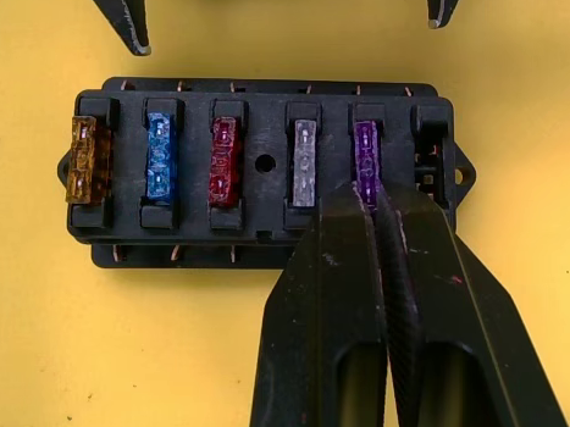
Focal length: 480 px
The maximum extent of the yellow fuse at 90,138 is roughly 0.019 metres.
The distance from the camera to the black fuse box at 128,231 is 0.107 metres.
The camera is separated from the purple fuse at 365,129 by 0.109 metres.
